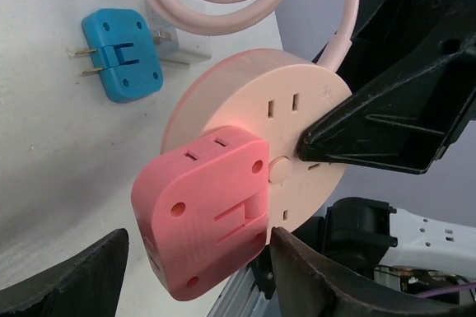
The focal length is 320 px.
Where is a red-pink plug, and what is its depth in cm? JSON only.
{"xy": [200, 196], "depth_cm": 11.1}
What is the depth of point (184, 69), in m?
0.325
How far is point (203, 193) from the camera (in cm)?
11.1
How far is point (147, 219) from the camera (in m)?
0.104
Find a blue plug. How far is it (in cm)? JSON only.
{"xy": [122, 50], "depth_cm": 23.5}
